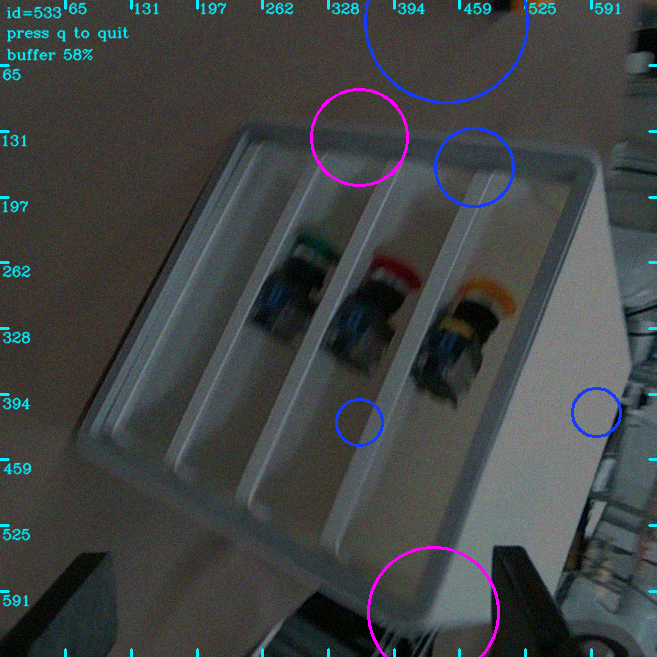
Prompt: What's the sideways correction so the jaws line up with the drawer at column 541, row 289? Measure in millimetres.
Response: 116 mm right, more or less.

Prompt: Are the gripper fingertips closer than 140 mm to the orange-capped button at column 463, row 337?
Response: No

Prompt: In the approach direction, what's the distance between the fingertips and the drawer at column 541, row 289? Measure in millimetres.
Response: Looks like 193 mm.

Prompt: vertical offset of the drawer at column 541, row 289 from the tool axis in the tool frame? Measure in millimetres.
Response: Around 63 mm up, I think.

